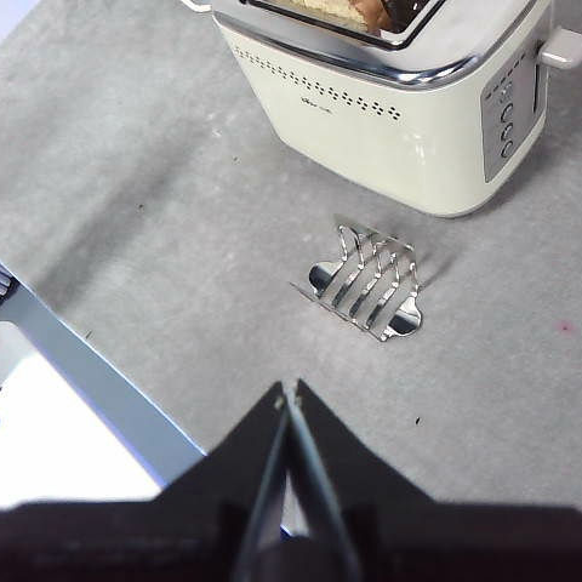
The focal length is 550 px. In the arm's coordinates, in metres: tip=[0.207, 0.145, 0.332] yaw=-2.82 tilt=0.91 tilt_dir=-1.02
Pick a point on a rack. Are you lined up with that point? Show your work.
Rack: pixel (367, 283)
Spot straight below the gripper: (413, 542)
Error right in the picture ≈ -0.018 m
Error up in the picture ≈ 0.209 m
Picture right, in the arm's axes = (cos(yaw), sin(yaw)) = (cos(-2.82), sin(-2.82)) = (-0.949, -0.316)
Picture up, in the arm's axes = (-sin(yaw), cos(yaw)) = (0.316, -0.949)
Move = error right · picture right + error up · picture up = -0.018 · (-0.949, -0.316) + 0.209 · (0.316, -0.949) = (0.083, -0.193) m
Goal = tip + move = (0.207, 0.145) + (0.083, -0.193) = (0.290, -0.048) m
Length of the move = √(0.083² + (-0.193)²) = 0.210 m
Lined up (within 0.02 m)? 0.210 ≥ 0.02, so no
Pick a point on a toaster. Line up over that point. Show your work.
Toaster: pixel (389, 91)
Spot straight below the gripper: (413, 542)
Error right in the picture ≈ 0.024 m (measured in the arm's xy plane; from this camera angle, the point appears left of the landing spot)
Error up in the picture ≈ 0.250 m
Picture right, in the arm's axes = (cos(yaw), sin(yaw)) = (cos(-2.82), sin(-2.82)) = (-0.949, -0.316)
Picture up, in the arm's axes = (-sin(yaw), cos(yaw)) = (0.316, -0.949)
Move = error right · picture right + error up · picture up = 0.024 · (-0.949, -0.316) + 0.250 · (0.316, -0.949) = (0.056, -0.245) m
Goal = tip + move = (0.207, 0.145) + (0.056, -0.245) = (0.263, -0.100) m
Length of the move = √(0.056² + (-0.245)²) = 0.251 m
Lined up to begin with (within 0.02 m)? 0.251 ≥ 0.02, so no
